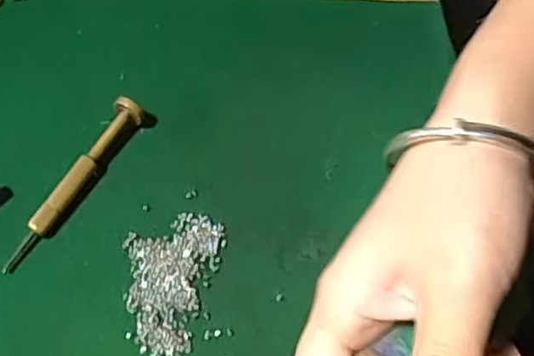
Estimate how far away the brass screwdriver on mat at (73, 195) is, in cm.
28.4
